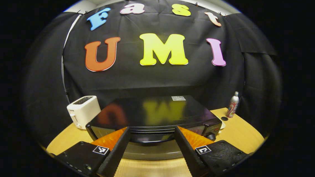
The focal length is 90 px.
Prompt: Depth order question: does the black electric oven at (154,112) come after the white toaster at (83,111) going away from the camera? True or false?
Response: False

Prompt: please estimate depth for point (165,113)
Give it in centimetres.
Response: 19.8 cm or so.

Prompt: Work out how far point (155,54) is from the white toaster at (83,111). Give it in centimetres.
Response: About 55.5 cm apart.

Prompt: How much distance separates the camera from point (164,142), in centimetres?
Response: That's 13.4 cm.

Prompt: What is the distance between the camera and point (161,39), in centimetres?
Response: I'd say 53.6 cm.

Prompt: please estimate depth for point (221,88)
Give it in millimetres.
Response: About 597 mm.

